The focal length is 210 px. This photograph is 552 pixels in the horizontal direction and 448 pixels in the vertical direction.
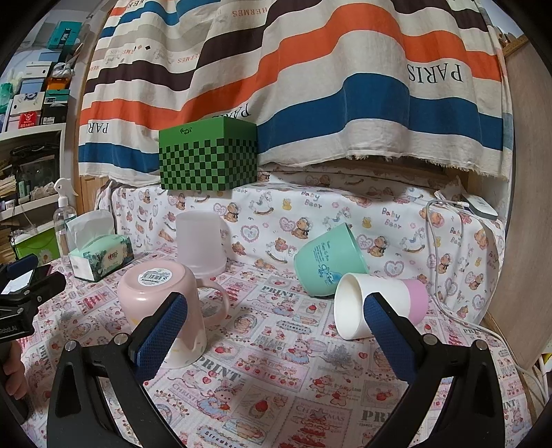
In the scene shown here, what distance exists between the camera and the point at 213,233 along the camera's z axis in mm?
364

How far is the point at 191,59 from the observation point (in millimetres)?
411

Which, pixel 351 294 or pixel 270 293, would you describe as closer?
pixel 351 294

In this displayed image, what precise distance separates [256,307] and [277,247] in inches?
5.05

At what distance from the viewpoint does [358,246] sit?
33.4 cm

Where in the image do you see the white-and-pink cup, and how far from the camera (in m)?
(390, 292), 0.204 m

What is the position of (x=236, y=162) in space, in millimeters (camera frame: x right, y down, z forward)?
(-75, -132, 377)

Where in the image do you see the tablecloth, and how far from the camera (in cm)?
(276, 362), 19.4 cm

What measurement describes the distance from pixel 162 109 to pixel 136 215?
0.998ft

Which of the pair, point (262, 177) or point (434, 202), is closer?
point (434, 202)

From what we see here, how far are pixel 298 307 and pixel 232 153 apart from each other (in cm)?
28.2

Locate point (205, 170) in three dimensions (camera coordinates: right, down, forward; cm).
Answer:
(-12.8, -11.2, 35.9)

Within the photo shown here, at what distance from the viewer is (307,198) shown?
0.337 m

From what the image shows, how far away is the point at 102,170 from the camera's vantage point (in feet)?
1.597

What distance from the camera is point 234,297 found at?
12.05 inches

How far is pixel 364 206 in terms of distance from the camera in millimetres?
308

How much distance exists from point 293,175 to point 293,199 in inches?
4.86

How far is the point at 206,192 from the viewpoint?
397mm

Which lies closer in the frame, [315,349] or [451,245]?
[315,349]

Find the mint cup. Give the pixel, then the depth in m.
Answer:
[328,264], 0.265 m
